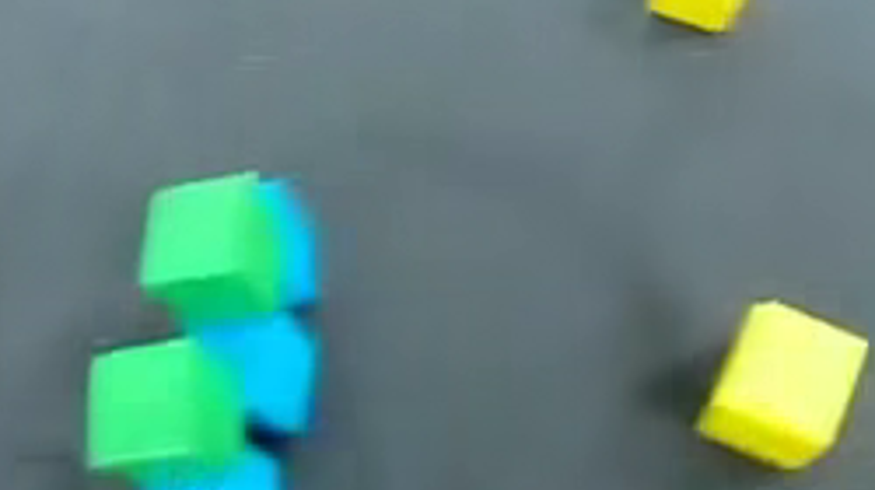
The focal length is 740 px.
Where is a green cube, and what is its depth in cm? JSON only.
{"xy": [211, 267], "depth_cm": 18.0}
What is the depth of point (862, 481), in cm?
18.4
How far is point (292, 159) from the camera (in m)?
0.267
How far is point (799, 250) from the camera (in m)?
0.219
